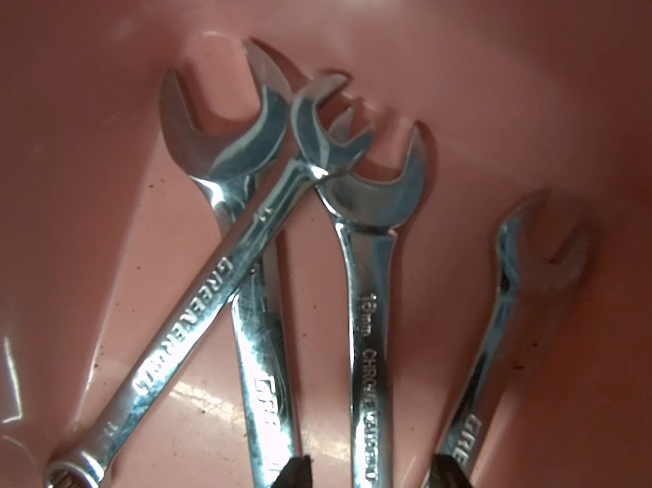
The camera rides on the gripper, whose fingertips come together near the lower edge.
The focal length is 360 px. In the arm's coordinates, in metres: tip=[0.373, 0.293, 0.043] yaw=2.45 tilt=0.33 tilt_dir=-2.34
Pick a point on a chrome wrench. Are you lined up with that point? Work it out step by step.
Chrome wrench: pixel (74, 474)
Where the gripper would land: (366, 429)
Error right in the image ≈ -0.094 m
Error up in the image ≈ -0.013 m
Image right, in the arm's axes = (cos(yaw), sin(yaw)) = (cos(2.45), sin(2.45)) = (-0.770, 0.638)
Image up, in the arm's axes = (-sin(yaw), cos(yaw)) = (-0.638, -0.770)
Move = error right × image right + error up × image up = -0.094 × (-0.770, 0.638) + (-0.013) × (-0.638, -0.770) = (0.081, -0.050) m
Goal = tip + move = (0.373, 0.293) + (0.081, -0.050) = (0.454, 0.243) m
Length of the move = √(0.081² + (-0.050)²) = 0.095 m
Lined up (within 0.02 m)? 0.095 ≥ 0.02, so no
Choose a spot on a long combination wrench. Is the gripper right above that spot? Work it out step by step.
Long combination wrench: pixel (370, 208)
Where the gripper would land: (366, 429)
Error right in the image ≈ 0.001 m
Error up in the image ≈ 0.067 m
Image right, in the arm's axes = (cos(yaw), sin(yaw)) = (cos(2.45), sin(2.45)) = (-0.770, 0.638)
Image up, in the arm's axes = (-sin(yaw), cos(yaw)) = (-0.638, -0.770)
Move = error right × image right + error up × image up = 0.001 × (-0.770, 0.638) + 0.067 × (-0.638, -0.770) = (-0.044, -0.051) m
Goal = tip + move = (0.373, 0.293) + (-0.044, -0.051) = (0.329, 0.242) m
Length of the move = √((-0.044)² + (-0.051)²) = 0.067 m
Lined up (within 0.02 m)? 0.067 ≥ 0.02, so no
